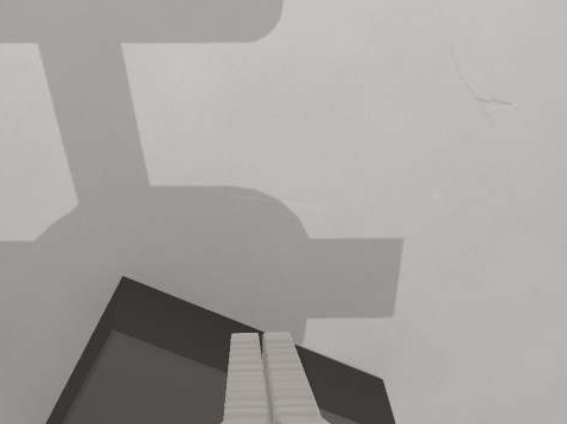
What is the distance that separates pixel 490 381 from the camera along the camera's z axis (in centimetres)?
20.4

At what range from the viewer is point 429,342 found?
19.7 centimetres

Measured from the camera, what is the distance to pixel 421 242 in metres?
0.182

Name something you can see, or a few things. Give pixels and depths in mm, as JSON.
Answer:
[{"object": "box", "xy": [169, 405], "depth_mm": 172}]

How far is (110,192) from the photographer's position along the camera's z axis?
6.69 inches

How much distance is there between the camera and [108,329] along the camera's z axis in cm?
16.6

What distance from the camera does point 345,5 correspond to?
0.154m

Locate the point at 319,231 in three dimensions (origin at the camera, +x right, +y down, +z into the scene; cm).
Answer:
(0.8, 0.4, 17.9)

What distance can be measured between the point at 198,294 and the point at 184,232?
17mm

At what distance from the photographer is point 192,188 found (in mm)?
171

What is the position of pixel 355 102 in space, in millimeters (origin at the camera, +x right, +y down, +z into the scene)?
(15, -23, 164)

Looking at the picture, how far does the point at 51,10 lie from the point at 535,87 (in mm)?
101

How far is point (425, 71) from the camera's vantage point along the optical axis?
16.2 cm
